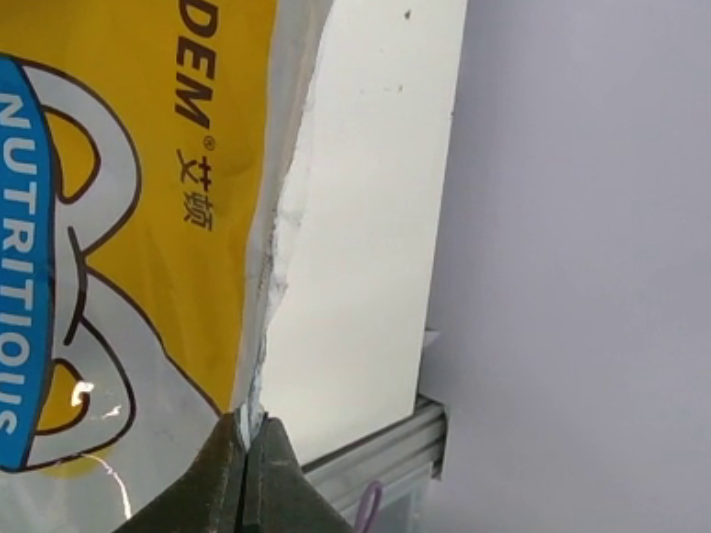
Find the depth of the pouch near column 4, row 166. Report lengths in cm. Digits only.
16.2
how far between the pouch near column 4, row 166 and the surface at column 85, row 247
Report lengths in cm. Digits only.
2.6
Let me check the distance from the surface at column 579, row 357 to the surface at column 478, row 206. Report lengths in cm. Digits only.
16.9
